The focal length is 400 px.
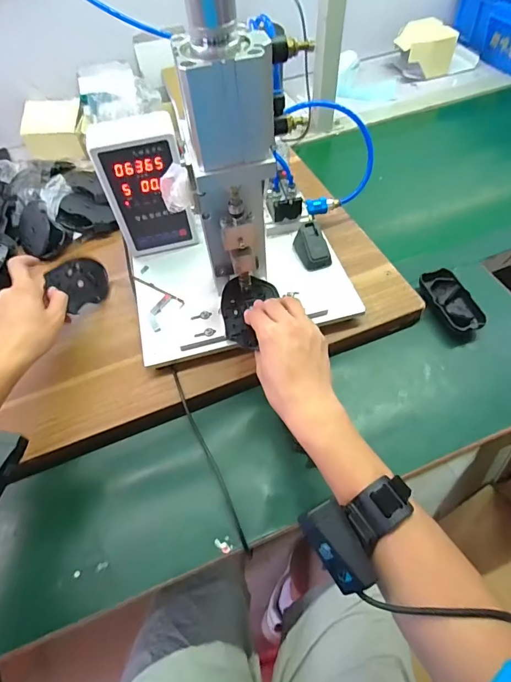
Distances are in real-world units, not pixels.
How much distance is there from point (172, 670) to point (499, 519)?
0.62 meters

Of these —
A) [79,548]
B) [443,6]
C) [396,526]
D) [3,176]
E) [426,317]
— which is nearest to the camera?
[396,526]

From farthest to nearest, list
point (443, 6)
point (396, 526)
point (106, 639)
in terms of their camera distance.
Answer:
point (443, 6)
point (106, 639)
point (396, 526)

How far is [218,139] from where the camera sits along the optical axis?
1.033ft

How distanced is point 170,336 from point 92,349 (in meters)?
0.14

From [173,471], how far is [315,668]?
0.31 meters

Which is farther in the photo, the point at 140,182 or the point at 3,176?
the point at 3,176

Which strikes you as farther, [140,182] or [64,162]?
[64,162]

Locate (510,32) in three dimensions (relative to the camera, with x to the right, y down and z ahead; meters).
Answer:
(0.609, -0.737, 0.945)

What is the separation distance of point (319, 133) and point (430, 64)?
1.244 ft

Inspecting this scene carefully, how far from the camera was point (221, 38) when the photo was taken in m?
0.28

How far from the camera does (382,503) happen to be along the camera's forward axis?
12.92 inches

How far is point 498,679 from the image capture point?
26.2 centimetres

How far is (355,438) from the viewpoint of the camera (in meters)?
0.37

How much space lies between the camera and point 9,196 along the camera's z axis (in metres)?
0.73

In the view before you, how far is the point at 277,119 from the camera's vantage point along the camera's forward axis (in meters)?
0.34

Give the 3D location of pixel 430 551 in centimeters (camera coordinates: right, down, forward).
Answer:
(13.8, 16.5, 31.1)

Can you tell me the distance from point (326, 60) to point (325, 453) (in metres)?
0.78

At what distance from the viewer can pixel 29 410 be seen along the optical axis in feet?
1.62

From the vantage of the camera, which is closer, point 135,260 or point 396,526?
point 396,526

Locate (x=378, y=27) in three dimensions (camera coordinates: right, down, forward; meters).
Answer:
(0.349, -0.892, 1.124)

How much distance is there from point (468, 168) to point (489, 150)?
6.6 centimetres

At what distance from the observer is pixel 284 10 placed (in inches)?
33.64
